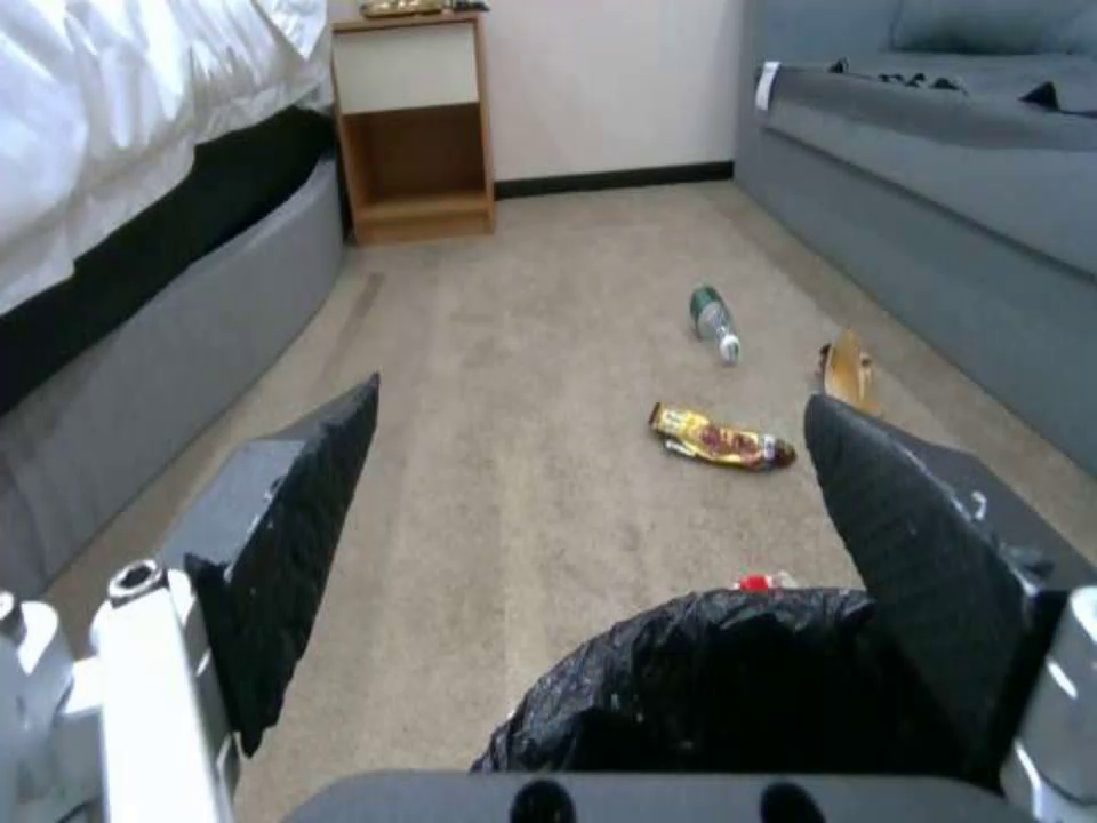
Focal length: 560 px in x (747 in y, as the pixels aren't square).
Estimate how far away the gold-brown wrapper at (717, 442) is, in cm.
75.7
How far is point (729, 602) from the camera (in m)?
0.226
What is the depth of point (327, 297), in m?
1.321
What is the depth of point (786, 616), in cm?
22.0
